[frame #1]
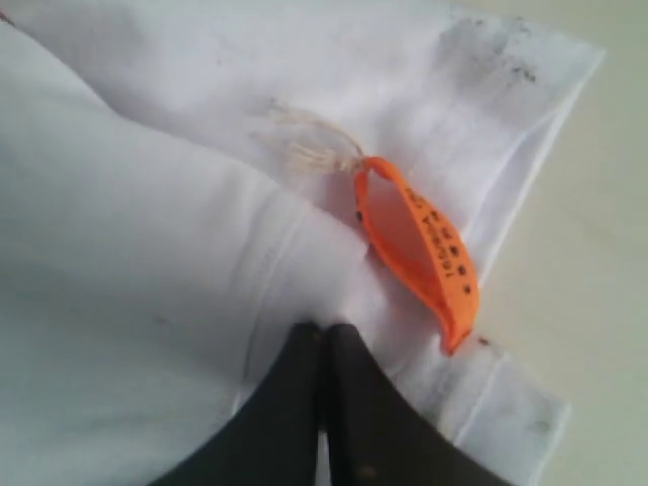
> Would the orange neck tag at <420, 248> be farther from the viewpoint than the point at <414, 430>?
Yes
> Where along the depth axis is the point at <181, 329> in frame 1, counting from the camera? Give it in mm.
126 mm
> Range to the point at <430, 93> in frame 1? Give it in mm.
141 mm
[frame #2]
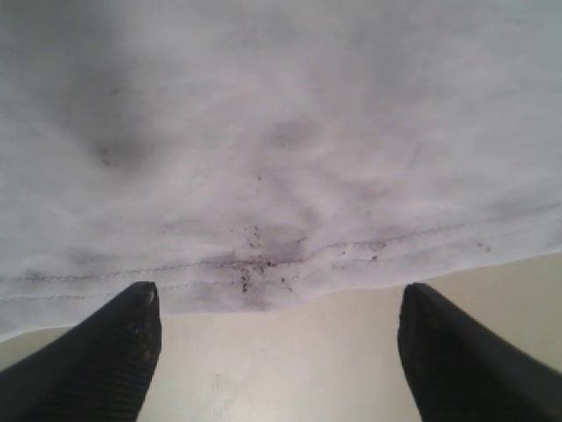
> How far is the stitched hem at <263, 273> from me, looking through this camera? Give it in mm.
179 mm
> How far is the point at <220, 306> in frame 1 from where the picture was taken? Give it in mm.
125 mm
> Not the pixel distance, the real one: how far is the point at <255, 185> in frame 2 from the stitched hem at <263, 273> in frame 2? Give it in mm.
41 mm
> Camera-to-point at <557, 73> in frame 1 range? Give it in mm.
141 mm
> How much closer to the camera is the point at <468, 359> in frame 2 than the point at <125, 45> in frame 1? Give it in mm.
55 mm
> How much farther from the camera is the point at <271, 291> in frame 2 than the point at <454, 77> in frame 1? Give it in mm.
41 mm
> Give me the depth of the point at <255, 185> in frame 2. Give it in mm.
160 mm
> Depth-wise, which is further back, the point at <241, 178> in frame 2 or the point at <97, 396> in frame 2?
The point at <241, 178> in frame 2
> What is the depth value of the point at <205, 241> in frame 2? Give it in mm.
171 mm
